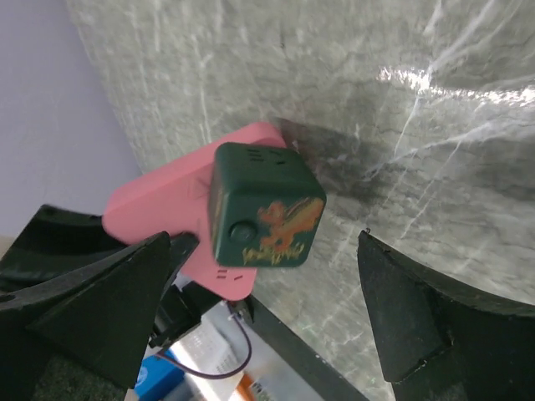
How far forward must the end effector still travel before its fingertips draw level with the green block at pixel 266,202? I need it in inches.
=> 0.9 inches.
